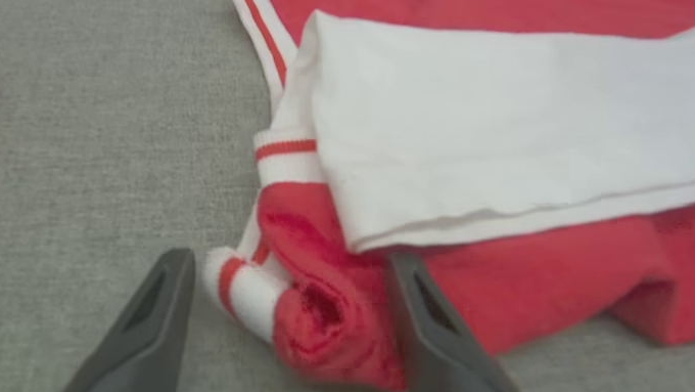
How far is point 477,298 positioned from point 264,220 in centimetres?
4.8

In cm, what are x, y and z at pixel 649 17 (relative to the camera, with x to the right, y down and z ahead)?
(13.2, -7.8, 23.3)

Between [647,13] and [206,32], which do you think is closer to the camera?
[206,32]

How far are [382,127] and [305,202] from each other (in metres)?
0.03

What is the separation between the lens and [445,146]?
0.12m

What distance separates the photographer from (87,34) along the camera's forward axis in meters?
0.18

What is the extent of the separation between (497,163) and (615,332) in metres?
0.05

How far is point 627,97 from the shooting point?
13.5 cm

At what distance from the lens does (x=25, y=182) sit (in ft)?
0.40

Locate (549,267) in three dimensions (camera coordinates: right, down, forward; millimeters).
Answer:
(42, 15, 106)

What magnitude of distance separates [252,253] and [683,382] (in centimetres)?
9.8

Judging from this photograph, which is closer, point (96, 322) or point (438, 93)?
point (96, 322)

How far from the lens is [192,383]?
0.306 ft

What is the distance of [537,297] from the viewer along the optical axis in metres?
0.10

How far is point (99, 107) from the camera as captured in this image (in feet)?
0.48

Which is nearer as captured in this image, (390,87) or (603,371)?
(603,371)

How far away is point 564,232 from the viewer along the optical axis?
0.11 m

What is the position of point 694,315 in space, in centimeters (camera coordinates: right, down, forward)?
(7.8, 2.7, 11.5)

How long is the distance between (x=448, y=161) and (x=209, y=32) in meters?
0.12

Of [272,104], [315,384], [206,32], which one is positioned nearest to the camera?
[315,384]

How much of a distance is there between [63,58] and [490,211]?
0.15m

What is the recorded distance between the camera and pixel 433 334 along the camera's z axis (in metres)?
0.08

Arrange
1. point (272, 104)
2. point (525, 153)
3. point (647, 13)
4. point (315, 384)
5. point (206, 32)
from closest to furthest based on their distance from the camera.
point (315, 384)
point (525, 153)
point (272, 104)
point (206, 32)
point (647, 13)
